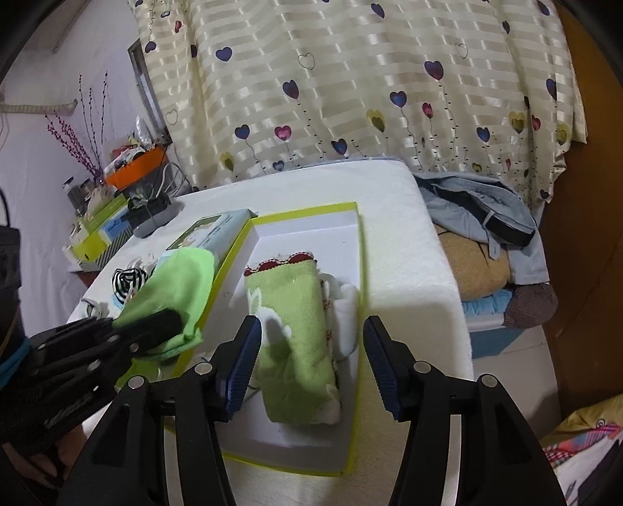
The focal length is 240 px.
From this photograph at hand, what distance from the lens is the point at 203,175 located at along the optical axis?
26.94 inches

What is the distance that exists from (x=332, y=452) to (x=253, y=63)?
823 millimetres

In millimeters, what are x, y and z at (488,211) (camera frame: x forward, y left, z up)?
(408, -387, 106)

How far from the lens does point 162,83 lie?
476mm

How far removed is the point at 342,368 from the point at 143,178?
3.206 ft

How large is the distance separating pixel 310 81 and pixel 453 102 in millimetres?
418

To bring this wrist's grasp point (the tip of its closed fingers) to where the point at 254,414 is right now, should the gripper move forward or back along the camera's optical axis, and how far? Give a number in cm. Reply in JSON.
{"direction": "forward", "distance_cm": 2.7}

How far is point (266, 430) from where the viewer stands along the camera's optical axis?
14.4 centimetres

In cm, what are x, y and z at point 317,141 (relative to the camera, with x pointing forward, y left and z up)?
(67.5, -2.2, 36.8)

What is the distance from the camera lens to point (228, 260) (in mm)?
272

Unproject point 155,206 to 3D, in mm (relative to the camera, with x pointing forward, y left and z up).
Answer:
(529, 411, 146)

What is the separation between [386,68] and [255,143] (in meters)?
0.441

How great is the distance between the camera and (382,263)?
247 millimetres

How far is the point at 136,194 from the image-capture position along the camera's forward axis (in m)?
0.753

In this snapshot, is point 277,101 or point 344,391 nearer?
point 344,391

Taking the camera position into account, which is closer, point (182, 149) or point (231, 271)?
point (231, 271)

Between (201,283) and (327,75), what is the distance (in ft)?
2.045

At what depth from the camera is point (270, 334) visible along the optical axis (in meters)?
0.138

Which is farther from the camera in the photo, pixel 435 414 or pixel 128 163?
pixel 128 163

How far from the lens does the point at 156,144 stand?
2.427 ft

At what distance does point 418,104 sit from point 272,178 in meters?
0.457

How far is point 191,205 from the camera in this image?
0.568 meters

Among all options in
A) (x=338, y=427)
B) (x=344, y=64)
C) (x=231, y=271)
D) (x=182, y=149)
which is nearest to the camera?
(x=338, y=427)

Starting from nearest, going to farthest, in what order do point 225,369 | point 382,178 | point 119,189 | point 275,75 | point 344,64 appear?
point 225,369 → point 382,178 → point 344,64 → point 275,75 → point 119,189

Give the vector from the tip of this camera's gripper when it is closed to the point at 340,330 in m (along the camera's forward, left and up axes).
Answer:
(0.031, -0.020, -0.011)

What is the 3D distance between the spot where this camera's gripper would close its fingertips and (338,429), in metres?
0.082

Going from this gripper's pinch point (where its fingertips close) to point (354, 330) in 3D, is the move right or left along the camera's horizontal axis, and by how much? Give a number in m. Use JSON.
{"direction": "right", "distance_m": 0.031}
